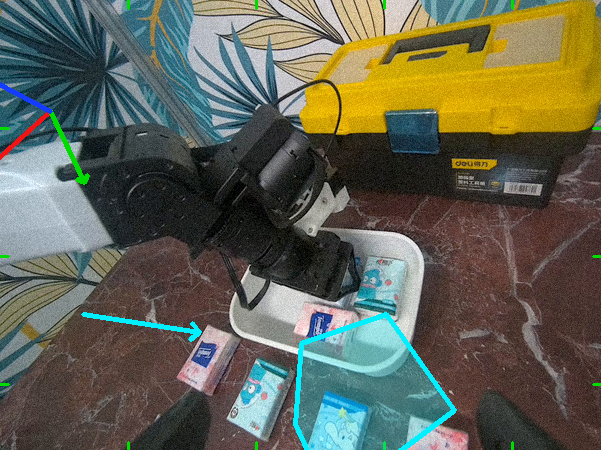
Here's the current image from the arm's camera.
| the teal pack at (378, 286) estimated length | 0.08 meters |
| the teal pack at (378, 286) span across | 0.05 meters |
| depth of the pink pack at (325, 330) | 0.36 meters |
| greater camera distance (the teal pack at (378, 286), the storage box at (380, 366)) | the teal pack |
